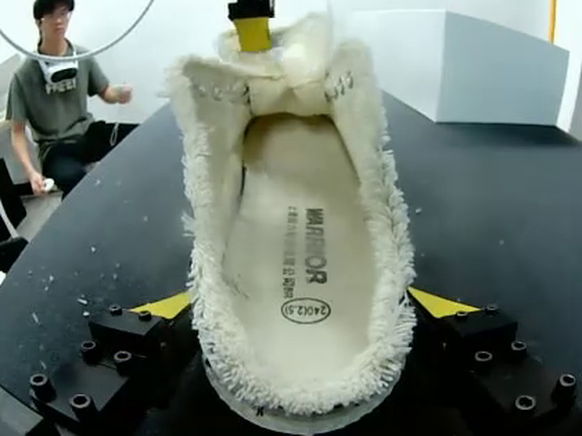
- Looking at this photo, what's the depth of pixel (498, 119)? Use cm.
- 32.2cm
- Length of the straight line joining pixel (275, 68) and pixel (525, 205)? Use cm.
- 21.4cm
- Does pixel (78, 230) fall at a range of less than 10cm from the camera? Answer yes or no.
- no
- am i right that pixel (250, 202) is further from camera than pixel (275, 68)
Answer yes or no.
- no
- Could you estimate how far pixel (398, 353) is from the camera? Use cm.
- 7.1cm
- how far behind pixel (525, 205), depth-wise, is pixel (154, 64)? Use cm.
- 117.4cm
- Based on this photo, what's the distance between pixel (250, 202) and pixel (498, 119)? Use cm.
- 38.1cm
